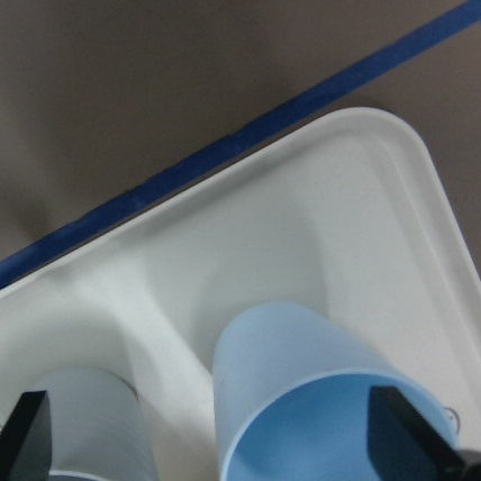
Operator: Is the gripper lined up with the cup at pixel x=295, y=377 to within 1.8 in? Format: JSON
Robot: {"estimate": true}
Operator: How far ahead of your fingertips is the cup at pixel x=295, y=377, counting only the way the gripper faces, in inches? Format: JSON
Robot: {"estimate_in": 0.4}
